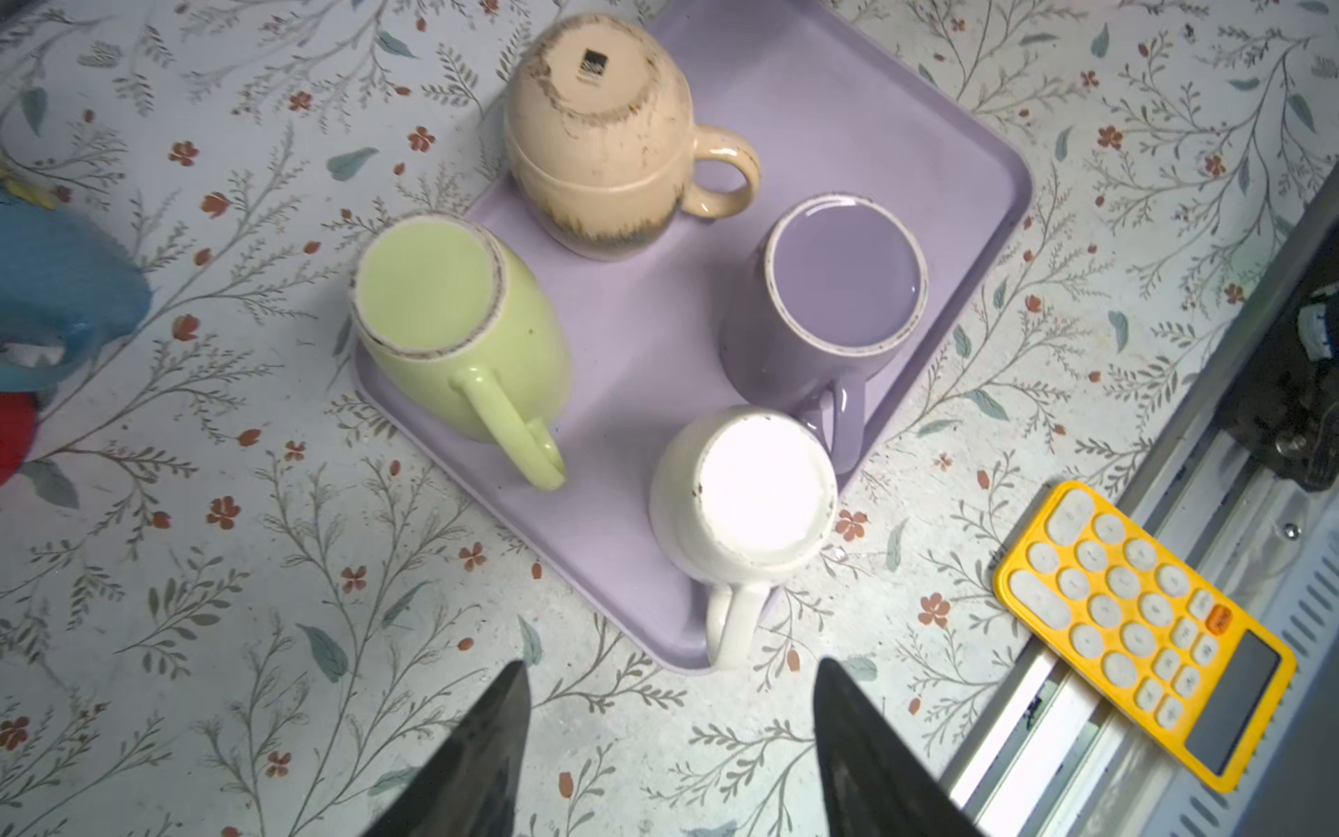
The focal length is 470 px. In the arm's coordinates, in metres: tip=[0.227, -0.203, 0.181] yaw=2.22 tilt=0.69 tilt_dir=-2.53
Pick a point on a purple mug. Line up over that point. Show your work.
Purple mug: pixel (825, 309)
Going straight down, the gripper lands at: (655, 592)
Offset right in the picture ≈ 0.074 m
Offset up in the picture ≈ 0.119 m
Picture right, in the arm's axes = (cos(yaw), sin(yaw)) = (cos(2.22), sin(2.22)) = (-0.605, 0.797)
Picture up, in the arm's axes = (-sin(yaw), cos(yaw)) = (-0.797, -0.605)
Move = offset right * picture right + offset up * picture up = 0.074 * (-0.605, 0.797) + 0.119 * (-0.797, -0.605) = (-0.140, -0.013) m
Target = tip + move = (0.227, -0.203) + (-0.140, -0.013) = (0.087, -0.216) m
Distance to move = sqrt((-0.140)^2 + (-0.013)^2) = 0.141 m
Lined up before the move (within 0.02 m)? 0.141 >= 0.02, so no
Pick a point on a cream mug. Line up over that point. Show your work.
Cream mug: pixel (607, 141)
Going straight down, the gripper lands at: (655, 592)
Offset right in the picture ≈ -0.023 m
Offset up in the picture ≈ 0.191 m
Picture right, in the arm's axes = (cos(yaw), sin(yaw)) = (cos(2.22), sin(2.22)) = (-0.605, 0.797)
Picture up, in the arm's axes = (-sin(yaw), cos(yaw)) = (-0.797, -0.605)
Move = offset right * picture right + offset up * picture up = -0.023 * (-0.605, 0.797) + 0.191 * (-0.797, -0.605) = (-0.138, -0.134) m
Target = tip + move = (0.227, -0.203) + (-0.138, -0.134) = (0.089, -0.337) m
Distance to move = sqrt((-0.138)^2 + (-0.134)^2) = 0.192 m
Lined up before the move (within 0.02 m)? 0.192 >= 0.02, so no
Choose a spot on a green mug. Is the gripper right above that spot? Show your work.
Green mug: pixel (453, 312)
Going straight down, the gripper lands at: (655, 592)
Offset right in the picture ≈ -0.077 m
Offset up in the picture ≈ 0.105 m
Picture right, in the arm's axes = (cos(yaw), sin(yaw)) = (cos(2.22), sin(2.22)) = (-0.605, 0.797)
Picture up, in the arm's axes = (-sin(yaw), cos(yaw)) = (-0.797, -0.605)
Move = offset right * picture right + offset up * picture up = -0.077 * (-0.605, 0.797) + 0.105 * (-0.797, -0.605) = (-0.037, -0.125) m
Target = tip + move = (0.227, -0.203) + (-0.037, -0.125) = (0.190, -0.328) m
Distance to move = sqrt((-0.037)^2 + (-0.125)^2) = 0.130 m
Lined up (within 0.02 m)? 0.130 >= 0.02, so no
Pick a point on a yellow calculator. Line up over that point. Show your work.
Yellow calculator: pixel (1155, 637)
Going straight down, the gripper lands at: (655, 592)
Offset right in the picture ≈ 0.274 m
Offset up in the picture ≈ -0.024 m
Picture right, in the arm's axes = (cos(yaw), sin(yaw)) = (cos(2.22), sin(2.22)) = (-0.605, 0.797)
Picture up, in the arm's axes = (-sin(yaw), cos(yaw)) = (-0.797, -0.605)
Move = offset right * picture right + offset up * picture up = 0.274 * (-0.605, 0.797) + (-0.024) * (-0.797, -0.605) = (-0.147, 0.233) m
Target = tip + move = (0.227, -0.203) + (-0.147, 0.233) = (0.080, 0.030) m
Distance to move = sqrt((-0.147)^2 + 0.233^2) = 0.275 m
Lined up before the move (within 0.02 m)? 0.275 >= 0.02, so no
